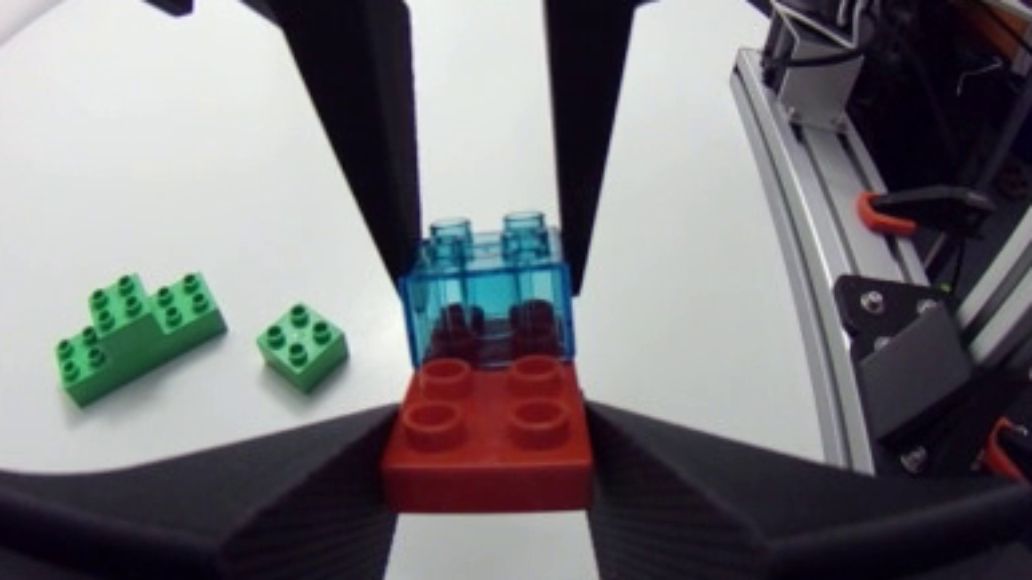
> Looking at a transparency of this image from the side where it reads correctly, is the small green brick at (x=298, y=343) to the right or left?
Left
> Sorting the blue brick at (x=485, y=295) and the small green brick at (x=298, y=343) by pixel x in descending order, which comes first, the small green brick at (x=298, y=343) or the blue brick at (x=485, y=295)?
The blue brick
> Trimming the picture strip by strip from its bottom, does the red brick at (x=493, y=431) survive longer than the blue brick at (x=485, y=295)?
No
